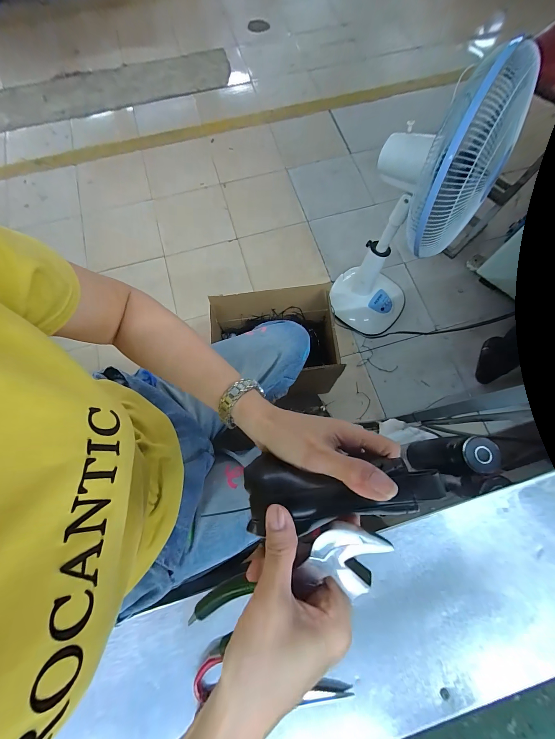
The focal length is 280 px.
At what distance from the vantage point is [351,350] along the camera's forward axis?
129.6 centimetres

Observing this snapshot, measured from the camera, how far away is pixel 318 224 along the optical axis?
156.9cm

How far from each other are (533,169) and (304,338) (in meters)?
1.264

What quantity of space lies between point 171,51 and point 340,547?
115.01 inches

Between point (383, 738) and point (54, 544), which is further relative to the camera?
point (383, 738)

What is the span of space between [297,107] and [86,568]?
2.317 meters

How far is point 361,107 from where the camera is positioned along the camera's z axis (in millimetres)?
1640

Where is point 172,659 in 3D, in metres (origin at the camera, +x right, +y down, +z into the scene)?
(-0.144, 0.398, 0.381)

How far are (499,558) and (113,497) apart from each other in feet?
1.777

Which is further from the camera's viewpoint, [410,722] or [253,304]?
[253,304]

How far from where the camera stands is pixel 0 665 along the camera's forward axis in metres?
0.122

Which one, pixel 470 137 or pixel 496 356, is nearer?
pixel 470 137

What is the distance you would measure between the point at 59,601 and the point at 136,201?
188.7 centimetres

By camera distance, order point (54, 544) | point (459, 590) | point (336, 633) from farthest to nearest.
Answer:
point (459, 590), point (336, 633), point (54, 544)

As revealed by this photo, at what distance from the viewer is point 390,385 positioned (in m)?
1.279

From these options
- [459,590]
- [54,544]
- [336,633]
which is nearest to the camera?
[54,544]

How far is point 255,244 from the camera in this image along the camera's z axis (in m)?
1.525

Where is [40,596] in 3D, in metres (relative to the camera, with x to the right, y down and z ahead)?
(-0.121, 0.116, 0.142)

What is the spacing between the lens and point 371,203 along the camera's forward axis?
1497mm

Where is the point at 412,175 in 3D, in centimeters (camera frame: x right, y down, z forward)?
(37.4, -53.9, 77.0)

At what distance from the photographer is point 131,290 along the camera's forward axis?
30.7 cm

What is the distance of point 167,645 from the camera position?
38.7 cm

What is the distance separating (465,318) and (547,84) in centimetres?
76.2
